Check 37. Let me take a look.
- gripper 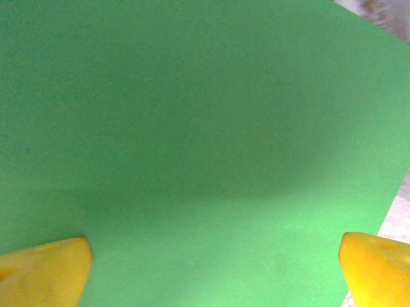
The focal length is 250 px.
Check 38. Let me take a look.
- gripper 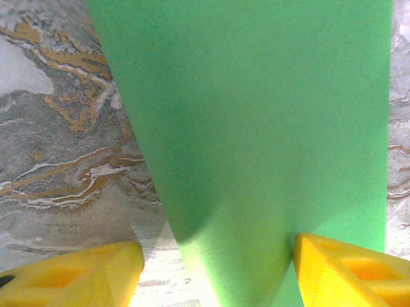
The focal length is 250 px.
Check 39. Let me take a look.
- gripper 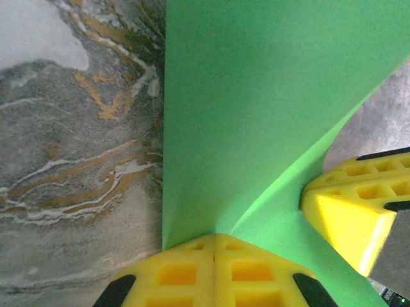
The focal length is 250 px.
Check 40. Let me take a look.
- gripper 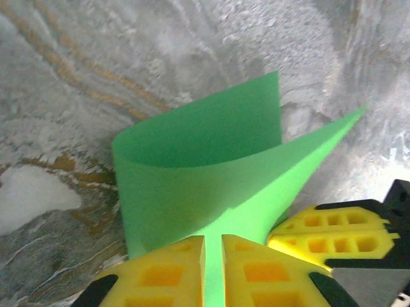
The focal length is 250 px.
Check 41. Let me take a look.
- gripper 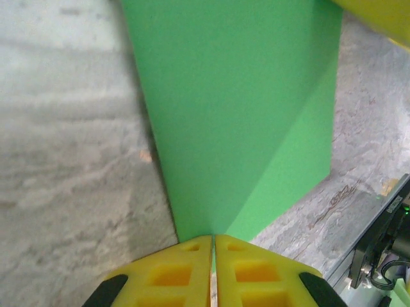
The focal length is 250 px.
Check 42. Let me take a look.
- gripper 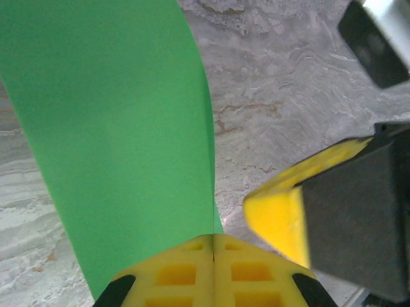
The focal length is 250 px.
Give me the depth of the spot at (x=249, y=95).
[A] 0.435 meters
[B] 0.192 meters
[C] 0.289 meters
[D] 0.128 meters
[B]
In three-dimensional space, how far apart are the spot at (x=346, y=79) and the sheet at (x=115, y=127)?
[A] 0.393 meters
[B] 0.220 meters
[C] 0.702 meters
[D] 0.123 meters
[B]
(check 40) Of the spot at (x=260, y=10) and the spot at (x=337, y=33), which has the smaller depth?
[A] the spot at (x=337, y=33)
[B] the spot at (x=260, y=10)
[B]
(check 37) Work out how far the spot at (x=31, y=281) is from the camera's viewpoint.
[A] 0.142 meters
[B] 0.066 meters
[B]
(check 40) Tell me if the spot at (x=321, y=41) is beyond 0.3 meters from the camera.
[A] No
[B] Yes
[A]
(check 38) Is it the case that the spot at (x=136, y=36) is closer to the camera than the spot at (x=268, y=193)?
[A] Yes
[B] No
[A]
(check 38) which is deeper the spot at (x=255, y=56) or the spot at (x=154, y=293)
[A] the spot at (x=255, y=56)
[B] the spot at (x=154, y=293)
[B]
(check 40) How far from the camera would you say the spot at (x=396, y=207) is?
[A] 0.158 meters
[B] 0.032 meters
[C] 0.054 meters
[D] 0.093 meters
[A]
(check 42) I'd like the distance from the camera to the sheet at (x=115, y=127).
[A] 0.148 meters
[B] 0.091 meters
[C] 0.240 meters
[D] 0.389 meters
[A]
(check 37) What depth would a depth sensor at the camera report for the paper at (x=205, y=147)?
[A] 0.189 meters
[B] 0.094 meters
[B]
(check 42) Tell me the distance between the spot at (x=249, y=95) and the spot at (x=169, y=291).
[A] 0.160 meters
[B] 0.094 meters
[A]
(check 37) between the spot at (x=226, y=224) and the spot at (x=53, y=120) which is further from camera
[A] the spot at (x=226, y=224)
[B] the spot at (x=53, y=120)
[A]
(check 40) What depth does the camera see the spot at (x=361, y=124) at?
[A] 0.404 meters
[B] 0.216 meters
[B]
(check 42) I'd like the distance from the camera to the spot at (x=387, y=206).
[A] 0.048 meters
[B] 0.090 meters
[B]
